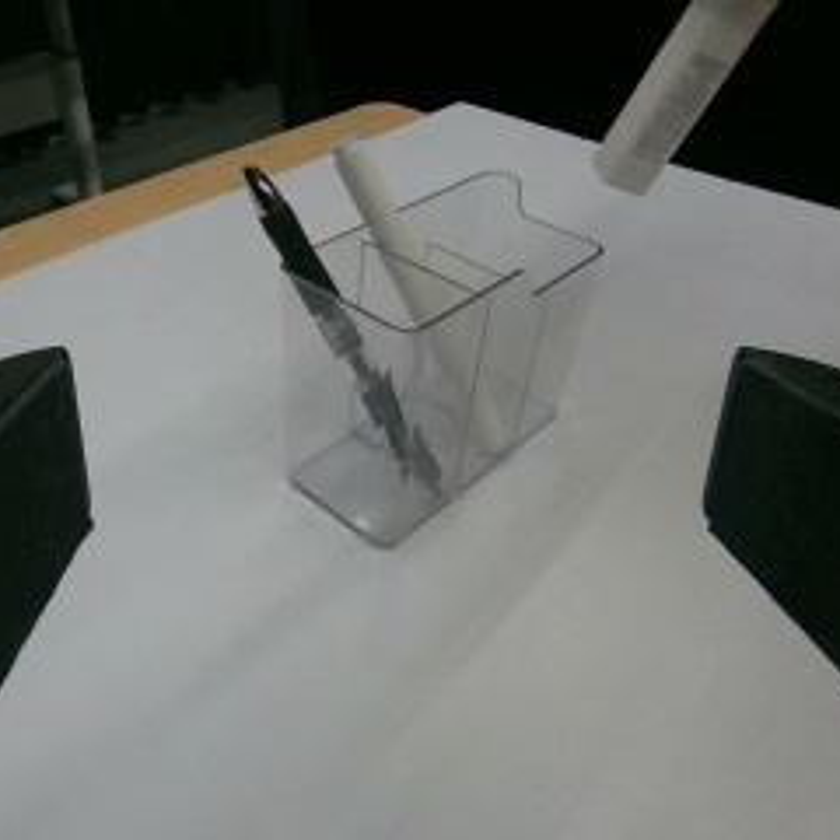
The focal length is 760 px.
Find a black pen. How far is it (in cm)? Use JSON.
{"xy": [411, 456], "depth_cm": 26.8}
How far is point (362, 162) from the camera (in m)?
0.266
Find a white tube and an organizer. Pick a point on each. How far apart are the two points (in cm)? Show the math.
White tube: at (691, 71), depth: about 25.4 cm
Organizer: at (470, 341), depth: about 25.8 cm
Gap across the image: about 11.7 cm
Depth gap = 25.8 - 25.4 = 0.4 cm
Total distance = sqrt(gap across the image^2 + depth gap^2) = sqrt(11.7^2 + 0.4^2) = 11.7 cm
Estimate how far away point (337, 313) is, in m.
0.247
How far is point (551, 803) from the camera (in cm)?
22.4
